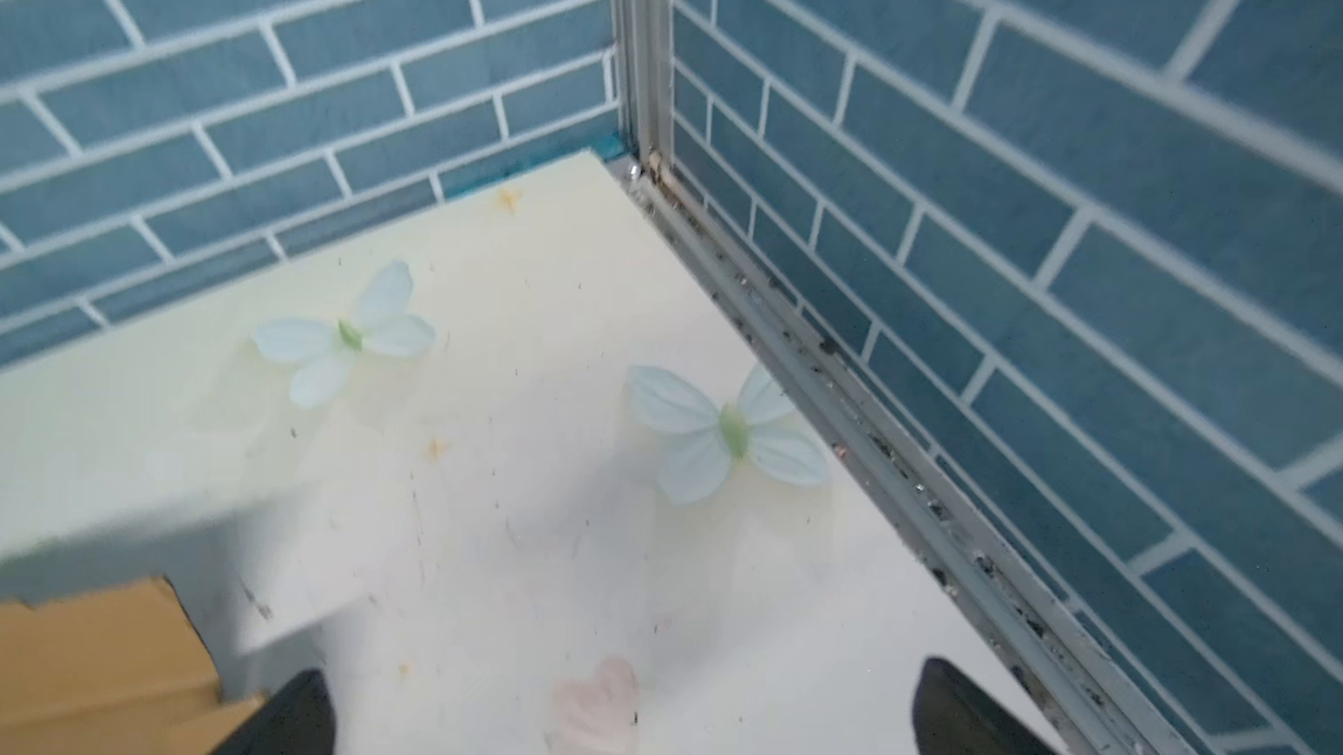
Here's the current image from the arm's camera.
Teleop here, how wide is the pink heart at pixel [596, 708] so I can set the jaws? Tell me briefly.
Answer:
The true width of the pink heart at pixel [596, 708] is 3.6 centimetres.
